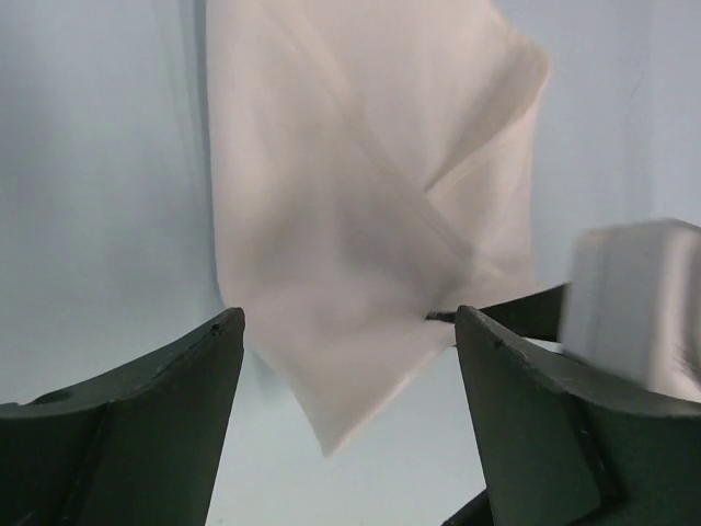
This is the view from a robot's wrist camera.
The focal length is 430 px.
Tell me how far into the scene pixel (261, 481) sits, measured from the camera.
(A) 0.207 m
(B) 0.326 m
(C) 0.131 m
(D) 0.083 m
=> A
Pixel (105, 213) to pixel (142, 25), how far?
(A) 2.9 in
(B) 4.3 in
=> A
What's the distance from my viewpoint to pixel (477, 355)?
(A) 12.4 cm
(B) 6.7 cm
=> A
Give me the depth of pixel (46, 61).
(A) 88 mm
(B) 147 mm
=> B
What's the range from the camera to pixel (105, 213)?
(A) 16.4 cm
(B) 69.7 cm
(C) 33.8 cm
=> A
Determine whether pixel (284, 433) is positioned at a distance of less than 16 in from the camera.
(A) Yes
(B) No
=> A
